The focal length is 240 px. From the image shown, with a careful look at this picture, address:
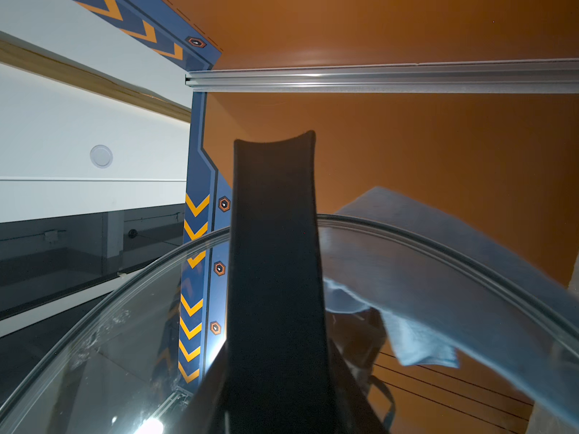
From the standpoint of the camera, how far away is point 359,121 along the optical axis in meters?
0.602

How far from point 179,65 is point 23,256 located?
2.346 meters

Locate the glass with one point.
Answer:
(119, 356)

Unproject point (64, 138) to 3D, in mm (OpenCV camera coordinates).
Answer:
(-1259, -408, 1292)

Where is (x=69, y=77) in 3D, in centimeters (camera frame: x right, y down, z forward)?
(-119.4, -70.6, 125.0)

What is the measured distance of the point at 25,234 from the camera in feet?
6.145

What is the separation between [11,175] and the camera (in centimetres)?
112.9

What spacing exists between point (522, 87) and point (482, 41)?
150mm

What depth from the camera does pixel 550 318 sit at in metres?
0.135

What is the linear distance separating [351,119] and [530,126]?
0.347 metres

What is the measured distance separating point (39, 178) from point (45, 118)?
0.296 m

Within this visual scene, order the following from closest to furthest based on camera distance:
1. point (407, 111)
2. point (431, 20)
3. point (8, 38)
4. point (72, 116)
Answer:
point (431, 20) → point (407, 111) → point (8, 38) → point (72, 116)

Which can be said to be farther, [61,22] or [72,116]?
[72,116]

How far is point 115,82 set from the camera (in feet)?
4.905

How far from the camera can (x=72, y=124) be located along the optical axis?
1.312 metres

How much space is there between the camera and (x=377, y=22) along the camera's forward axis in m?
0.402

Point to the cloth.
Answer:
[423,334]

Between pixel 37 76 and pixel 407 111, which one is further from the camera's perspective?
pixel 37 76

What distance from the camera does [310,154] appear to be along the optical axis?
0.344 ft
